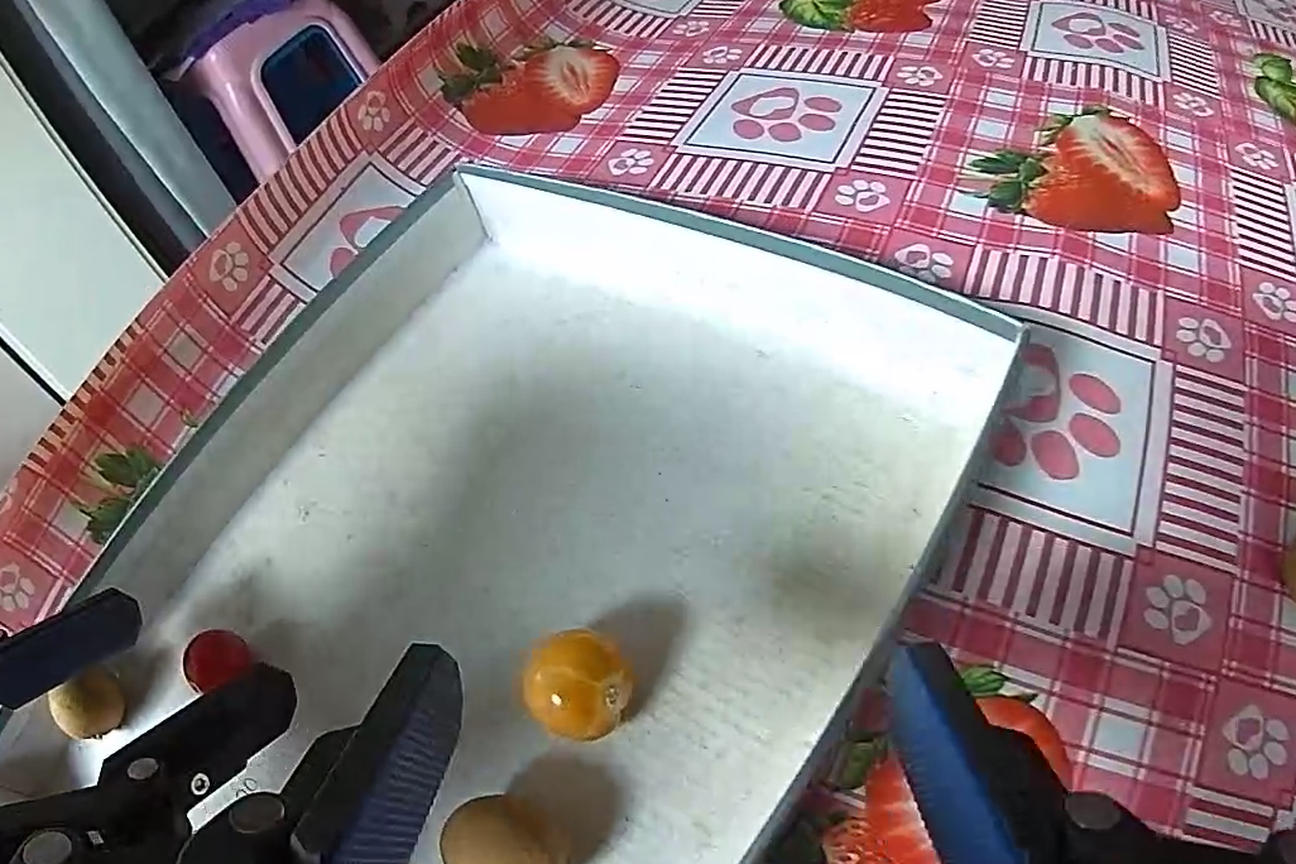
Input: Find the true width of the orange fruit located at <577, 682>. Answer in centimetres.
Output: 2.4 cm
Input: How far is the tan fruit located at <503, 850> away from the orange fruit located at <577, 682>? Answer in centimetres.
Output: 3.9 cm
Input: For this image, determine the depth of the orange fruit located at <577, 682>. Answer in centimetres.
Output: 15.8 cm
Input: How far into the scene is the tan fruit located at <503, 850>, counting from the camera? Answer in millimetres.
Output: 141 mm
